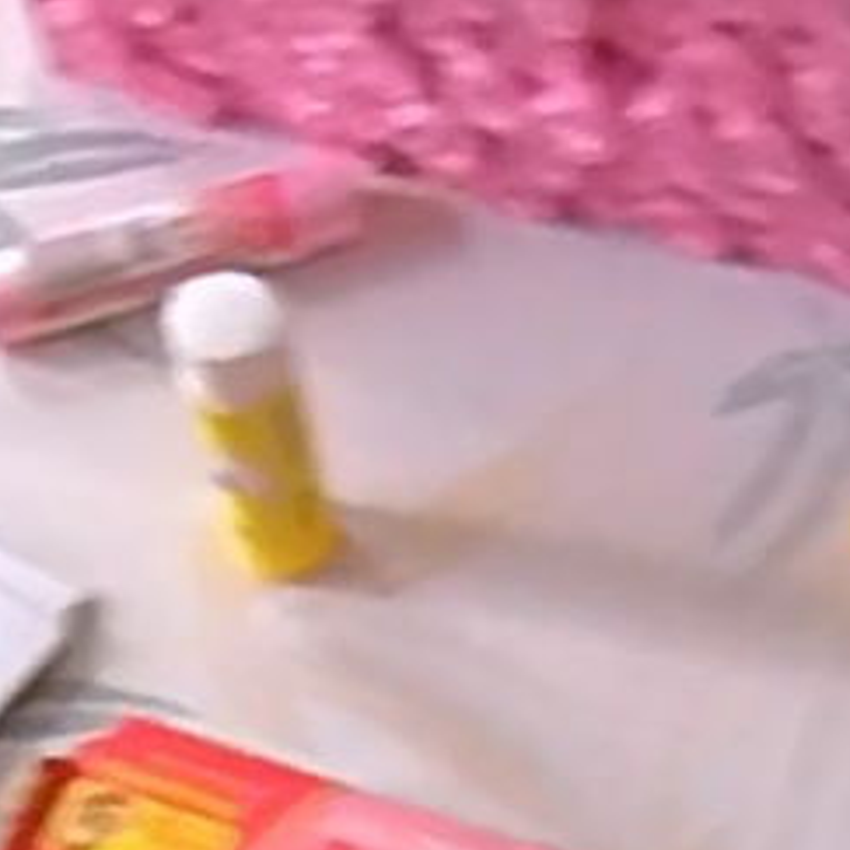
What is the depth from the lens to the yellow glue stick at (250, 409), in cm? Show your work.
Edges: (210, 273), (289, 584)
Actual span across the line of sight ≈ 8.6 cm
Span in pixels = √((289 - 210)² + (584 - 273)²) = 321 px
Focal length ≈ 2560 px
Distance from the camera = focal length · actual span / span in pixels = 2560 · 8.6 / 321 = 68.6 cm
